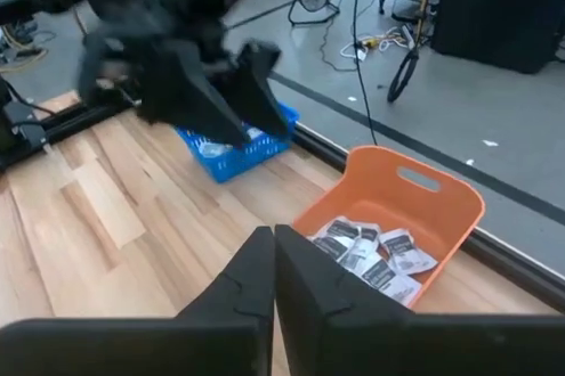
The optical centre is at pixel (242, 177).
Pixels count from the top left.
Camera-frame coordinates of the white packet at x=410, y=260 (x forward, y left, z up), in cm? (38.2, -17.9, -8.6)
